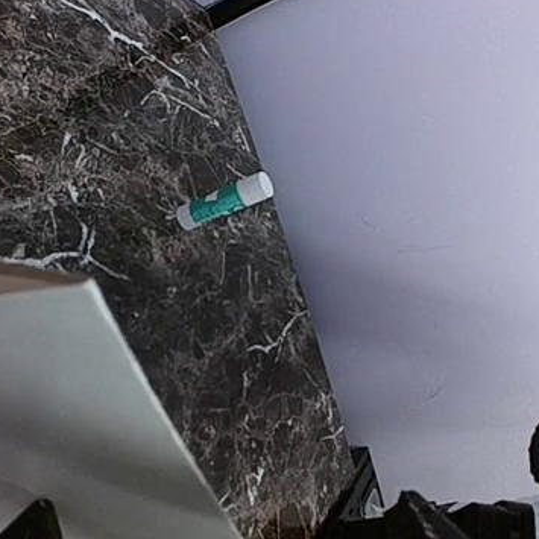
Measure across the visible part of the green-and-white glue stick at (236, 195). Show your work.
Physical span ≈ 9.4 cm
Edges: (177, 221), (271, 181)
Span in pixels = √((271 - 177)² + (221 - 181)²) = 102 px
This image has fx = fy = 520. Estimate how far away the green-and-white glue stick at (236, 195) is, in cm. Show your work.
Distance from the camera = focal length · physical span / span in pixels = 520 · 9.4 / 102 = 47.9 cm
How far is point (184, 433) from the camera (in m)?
0.38
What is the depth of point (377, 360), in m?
0.72
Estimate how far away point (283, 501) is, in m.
0.47
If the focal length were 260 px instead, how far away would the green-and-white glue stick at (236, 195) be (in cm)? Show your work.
Distance from the camera = focal length · physical span / span in pixels = 260 · 9.4 / 102 = 24.0 cm
